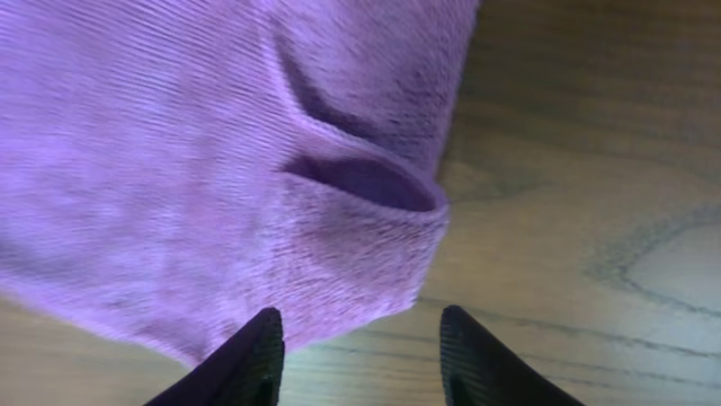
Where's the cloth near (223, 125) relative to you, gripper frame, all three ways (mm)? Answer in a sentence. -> The fingertips need to go 50mm to the left, 41mm up and 62mm forward.
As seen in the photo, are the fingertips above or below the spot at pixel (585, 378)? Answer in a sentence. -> In the photo, the fingertips are above the spot at pixel (585, 378).
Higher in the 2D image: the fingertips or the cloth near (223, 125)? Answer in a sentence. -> The cloth near (223, 125) is higher in the 2D image.
